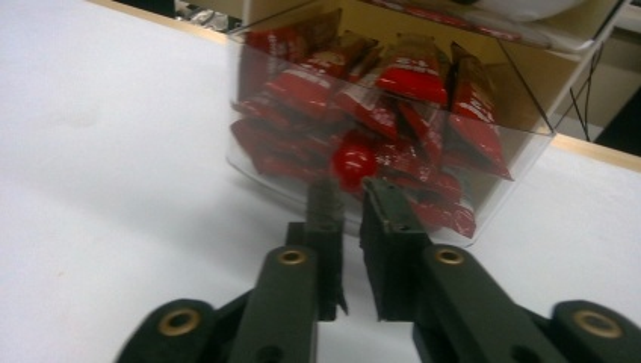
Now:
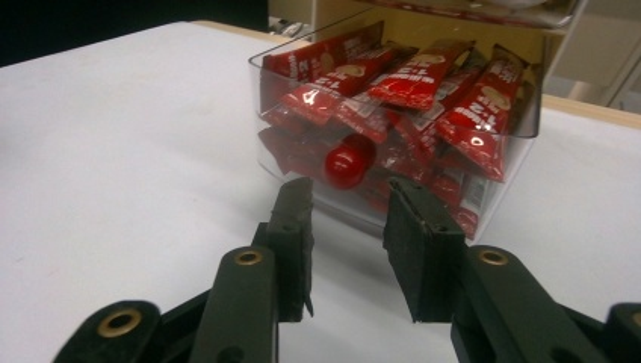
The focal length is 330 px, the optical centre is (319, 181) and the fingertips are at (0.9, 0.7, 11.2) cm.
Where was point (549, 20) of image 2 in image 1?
[563, 41]
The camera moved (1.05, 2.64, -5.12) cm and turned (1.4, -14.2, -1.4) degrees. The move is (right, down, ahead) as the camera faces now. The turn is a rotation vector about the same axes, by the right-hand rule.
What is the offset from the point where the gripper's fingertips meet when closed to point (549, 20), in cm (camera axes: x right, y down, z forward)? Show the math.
Same point in image 1: (563, 41)
Lens distortion: small
Without the rotation = (563, 41) rotated by (-1.4, 14.2, 1.4) degrees = (722, 23)
Disparity in x = 722 − 549 = 173 px
Pixels from centre = 722 − 319 = 403 px
Depth = (focal length × move right − pixels from centre × move ahead) / disparity = (330 × 1.05 − 403 × (-5.12)) / 173 = (346.5 − (-2063.36)) / 173 = 2409.86 / 173 = 13.9 cm
Right of the camera ≈ 9.8 cm
Down from the camera ≈ -6.9 cm
Offset = (right, down, depth) − fingertips = (9.8, -6.9, 13.9) − (0.9, 0.7, 11.2) = (8.9, -7.6, 2.7) cm
Between the fingers? no
